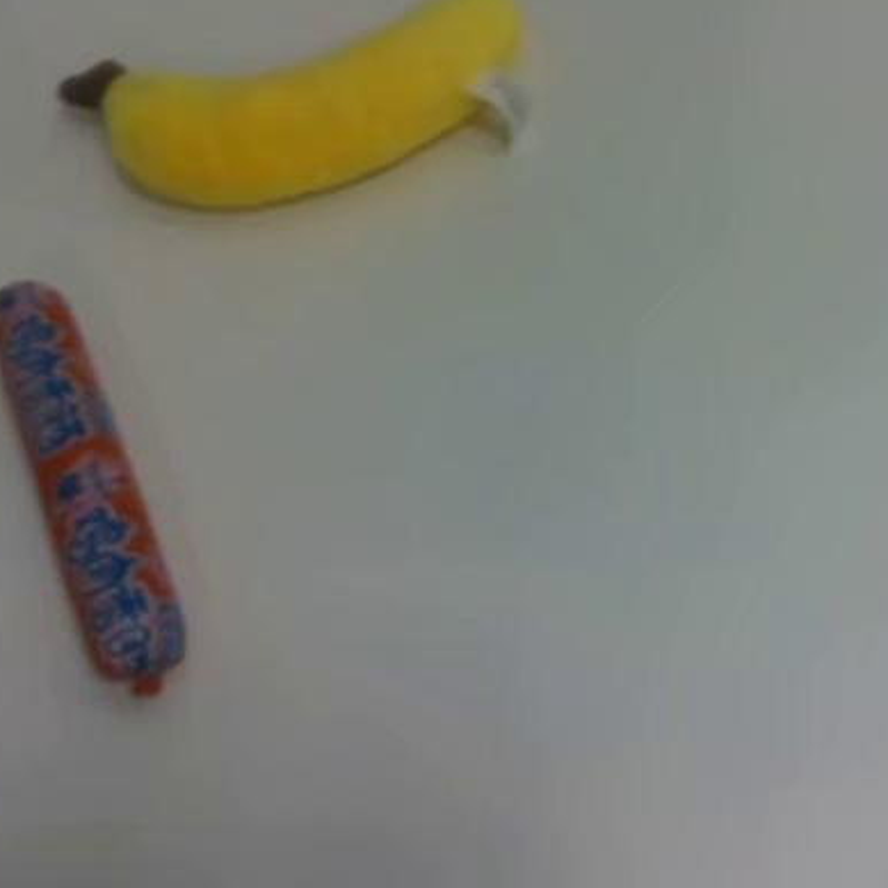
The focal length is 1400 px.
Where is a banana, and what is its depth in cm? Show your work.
Location: (293, 108)
Edge pixels: (109, 153), (521, 60)
Apparent span = sqrt((521 - 109)**2 + (153 - 60)**2) = 422 px
Actual span ~ 17.0 cm
Distance from the camera = focal length * actual span / apparent span = 1400 * 17.0 / 422 = 56.4 cm
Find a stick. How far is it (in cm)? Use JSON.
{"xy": [87, 480], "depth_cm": 43.5}
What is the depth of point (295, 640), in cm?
42.6
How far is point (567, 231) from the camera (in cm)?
53.5
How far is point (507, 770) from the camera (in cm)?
39.9
